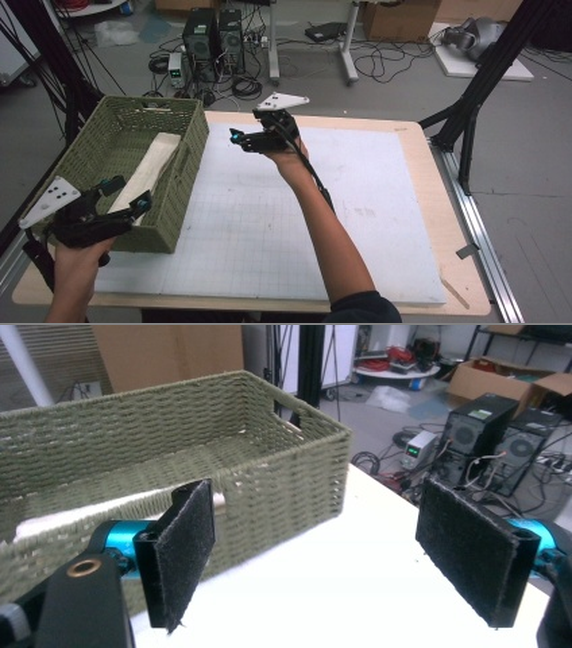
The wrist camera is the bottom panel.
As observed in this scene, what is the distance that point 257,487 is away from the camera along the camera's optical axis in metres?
0.28

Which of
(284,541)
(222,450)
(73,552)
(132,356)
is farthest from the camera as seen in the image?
(132,356)

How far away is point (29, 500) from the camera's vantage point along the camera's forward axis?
0.40 metres

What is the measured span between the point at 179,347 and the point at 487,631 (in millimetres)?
1746

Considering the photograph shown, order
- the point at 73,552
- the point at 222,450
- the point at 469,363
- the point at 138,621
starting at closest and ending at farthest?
1. the point at 73,552
2. the point at 138,621
3. the point at 222,450
4. the point at 469,363

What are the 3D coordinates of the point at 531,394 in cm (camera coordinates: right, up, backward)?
(165.2, 61.6, -195.1)

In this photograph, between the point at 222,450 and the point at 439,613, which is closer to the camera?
the point at 439,613

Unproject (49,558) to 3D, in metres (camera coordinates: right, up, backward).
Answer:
(-0.167, -0.051, -0.205)

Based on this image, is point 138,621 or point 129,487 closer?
point 138,621

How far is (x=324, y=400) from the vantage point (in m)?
2.40

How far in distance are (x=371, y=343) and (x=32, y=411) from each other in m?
2.89

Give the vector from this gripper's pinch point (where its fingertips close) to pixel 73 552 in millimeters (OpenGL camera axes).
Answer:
(-165, -42, -101)

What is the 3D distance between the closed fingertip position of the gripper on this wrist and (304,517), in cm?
23.2

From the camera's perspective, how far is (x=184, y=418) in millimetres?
467

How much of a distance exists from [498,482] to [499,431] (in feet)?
0.84

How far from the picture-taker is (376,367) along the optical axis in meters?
2.57

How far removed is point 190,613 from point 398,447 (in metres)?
1.76

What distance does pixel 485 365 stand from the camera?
222.4cm

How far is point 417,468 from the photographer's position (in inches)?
60.56

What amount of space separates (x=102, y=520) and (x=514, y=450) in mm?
1605

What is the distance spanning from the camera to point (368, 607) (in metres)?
0.28

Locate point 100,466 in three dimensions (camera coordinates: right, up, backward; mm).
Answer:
(-276, 28, -434)

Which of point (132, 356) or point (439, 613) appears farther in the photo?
point (132, 356)

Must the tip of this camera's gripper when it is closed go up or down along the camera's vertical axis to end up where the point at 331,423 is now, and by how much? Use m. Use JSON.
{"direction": "up", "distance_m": 0.078}

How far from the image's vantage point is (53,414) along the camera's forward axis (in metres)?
0.37

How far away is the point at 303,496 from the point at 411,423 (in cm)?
200.3

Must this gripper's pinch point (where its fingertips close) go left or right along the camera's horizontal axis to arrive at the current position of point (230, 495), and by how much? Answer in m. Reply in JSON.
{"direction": "left", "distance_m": 0.059}
